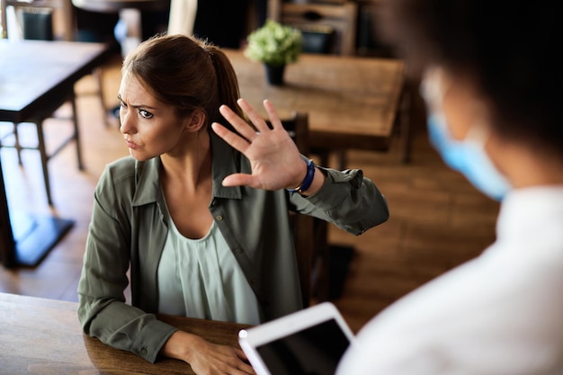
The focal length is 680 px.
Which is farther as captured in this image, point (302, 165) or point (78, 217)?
point (78, 217)

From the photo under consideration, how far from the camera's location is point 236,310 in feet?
5.05

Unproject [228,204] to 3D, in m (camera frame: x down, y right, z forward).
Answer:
(0.04, -0.12, 1.49)

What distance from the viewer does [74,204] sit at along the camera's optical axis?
3.33 m

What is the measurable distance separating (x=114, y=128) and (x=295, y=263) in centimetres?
287

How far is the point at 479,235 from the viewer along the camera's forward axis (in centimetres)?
320

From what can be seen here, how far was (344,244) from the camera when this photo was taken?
3117mm

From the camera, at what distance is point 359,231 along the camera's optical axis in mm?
1433

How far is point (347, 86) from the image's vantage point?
2881 mm

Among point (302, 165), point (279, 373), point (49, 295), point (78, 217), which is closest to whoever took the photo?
point (279, 373)

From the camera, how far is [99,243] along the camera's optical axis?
1.43m

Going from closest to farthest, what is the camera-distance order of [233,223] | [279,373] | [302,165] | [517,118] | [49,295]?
[517,118]
[279,373]
[302,165]
[233,223]
[49,295]

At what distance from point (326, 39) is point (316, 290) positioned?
1.40m

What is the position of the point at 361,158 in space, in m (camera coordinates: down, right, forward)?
(-0.16, 0.46, 3.89)

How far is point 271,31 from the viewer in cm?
279

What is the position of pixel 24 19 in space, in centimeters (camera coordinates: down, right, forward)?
(-93, -142, 377)

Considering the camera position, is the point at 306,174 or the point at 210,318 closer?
the point at 306,174

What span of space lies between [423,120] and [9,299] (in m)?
3.55

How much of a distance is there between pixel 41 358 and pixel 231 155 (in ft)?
1.89

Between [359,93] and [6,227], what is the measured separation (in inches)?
61.2

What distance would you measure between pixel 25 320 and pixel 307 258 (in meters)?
0.67

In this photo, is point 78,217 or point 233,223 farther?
point 78,217

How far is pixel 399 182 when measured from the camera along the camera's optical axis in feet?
12.0
